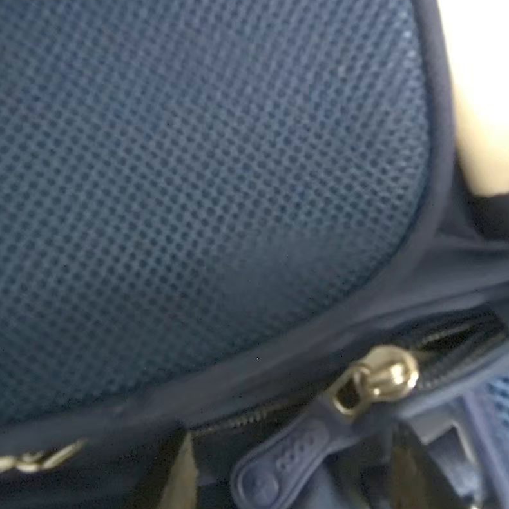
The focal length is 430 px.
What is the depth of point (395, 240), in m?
0.080
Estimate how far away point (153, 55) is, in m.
0.070
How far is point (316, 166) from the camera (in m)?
0.075
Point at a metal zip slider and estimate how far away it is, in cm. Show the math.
Pixel: (388, 372)
Opposite edges: (304, 407), (343, 448)
Size in the image = sqrt((343 - 304)^2 + (448 - 407)^2) = 57 px
Real size: about 1.1 cm
Depth = focal length * real size / size in the image = 430 * 1.1 / 57 = 8.3 cm
